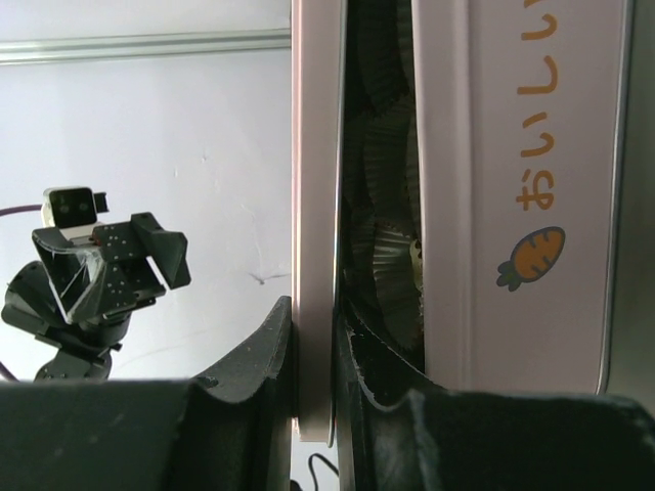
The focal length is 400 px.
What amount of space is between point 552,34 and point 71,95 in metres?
0.87

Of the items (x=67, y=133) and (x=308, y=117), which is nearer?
(x=308, y=117)

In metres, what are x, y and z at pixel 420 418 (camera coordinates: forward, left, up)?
(0.033, -0.008, -0.014)

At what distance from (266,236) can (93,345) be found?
0.42 metres

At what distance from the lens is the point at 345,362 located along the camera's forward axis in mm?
85

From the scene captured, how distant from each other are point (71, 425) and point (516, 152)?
0.317ft

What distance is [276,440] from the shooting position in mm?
68

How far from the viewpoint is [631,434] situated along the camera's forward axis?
0.03 m

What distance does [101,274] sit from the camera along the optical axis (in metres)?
0.33

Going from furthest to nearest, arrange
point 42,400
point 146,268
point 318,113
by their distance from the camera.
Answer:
point 146,268 > point 318,113 > point 42,400

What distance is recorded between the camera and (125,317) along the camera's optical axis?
1.422 ft

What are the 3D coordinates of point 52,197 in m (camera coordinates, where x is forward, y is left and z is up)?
(0.395, 0.273, 0.051)

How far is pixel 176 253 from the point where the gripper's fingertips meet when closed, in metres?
0.26

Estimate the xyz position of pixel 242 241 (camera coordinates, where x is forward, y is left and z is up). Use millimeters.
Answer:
(802, 170, 14)

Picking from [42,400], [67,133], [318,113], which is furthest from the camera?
[67,133]

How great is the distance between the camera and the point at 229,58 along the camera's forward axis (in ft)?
2.55

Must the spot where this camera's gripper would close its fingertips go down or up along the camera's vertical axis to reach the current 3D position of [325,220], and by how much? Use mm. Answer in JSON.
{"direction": "up", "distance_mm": 27}

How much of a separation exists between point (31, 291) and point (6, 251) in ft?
1.39

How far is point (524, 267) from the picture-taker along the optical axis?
10.8 centimetres

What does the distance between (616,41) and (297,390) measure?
0.12 m

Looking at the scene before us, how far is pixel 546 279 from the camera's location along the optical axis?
109 millimetres

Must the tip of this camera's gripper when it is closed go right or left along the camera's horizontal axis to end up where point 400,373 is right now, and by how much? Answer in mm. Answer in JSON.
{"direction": "right", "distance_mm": 18}

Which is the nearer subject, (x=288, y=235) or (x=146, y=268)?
(x=146, y=268)

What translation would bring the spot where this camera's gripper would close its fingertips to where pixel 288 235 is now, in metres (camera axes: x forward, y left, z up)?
(0.665, 0.076, 0.047)

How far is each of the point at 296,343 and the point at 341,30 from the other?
3.02 inches

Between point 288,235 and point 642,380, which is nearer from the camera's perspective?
point 642,380

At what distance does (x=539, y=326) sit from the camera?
113 mm
